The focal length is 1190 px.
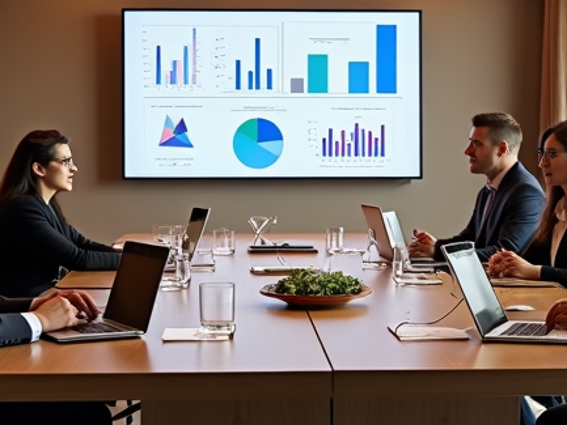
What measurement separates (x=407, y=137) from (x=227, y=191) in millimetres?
1426

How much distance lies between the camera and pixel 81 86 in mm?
8889

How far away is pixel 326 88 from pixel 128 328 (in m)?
6.09

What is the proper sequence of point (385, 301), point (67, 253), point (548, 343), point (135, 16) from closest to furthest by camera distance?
point (548, 343)
point (385, 301)
point (67, 253)
point (135, 16)

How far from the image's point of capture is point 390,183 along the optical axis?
9.02 m

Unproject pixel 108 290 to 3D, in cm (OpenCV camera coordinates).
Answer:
(-58, 26, 397)

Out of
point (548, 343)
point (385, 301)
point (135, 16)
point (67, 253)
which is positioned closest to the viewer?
point (548, 343)

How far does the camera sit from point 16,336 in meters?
2.81

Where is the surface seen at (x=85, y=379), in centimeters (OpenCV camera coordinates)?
(-39, 33, 240)

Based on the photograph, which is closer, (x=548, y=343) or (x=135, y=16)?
(x=548, y=343)

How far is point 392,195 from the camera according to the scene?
9.03 m

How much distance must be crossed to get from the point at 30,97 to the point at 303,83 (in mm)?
2032

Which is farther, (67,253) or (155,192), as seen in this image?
(155,192)

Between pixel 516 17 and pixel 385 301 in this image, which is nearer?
pixel 385 301

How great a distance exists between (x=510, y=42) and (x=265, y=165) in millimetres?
2096

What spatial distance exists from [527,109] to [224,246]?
4.33m

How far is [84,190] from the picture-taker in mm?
8951

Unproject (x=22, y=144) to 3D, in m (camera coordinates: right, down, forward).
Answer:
(-1.01, -0.27, 4.65)

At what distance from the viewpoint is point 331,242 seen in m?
5.09

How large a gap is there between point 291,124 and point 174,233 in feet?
13.3

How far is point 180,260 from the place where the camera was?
13.5 ft

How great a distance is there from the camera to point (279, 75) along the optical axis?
8878 mm

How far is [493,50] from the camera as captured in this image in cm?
897
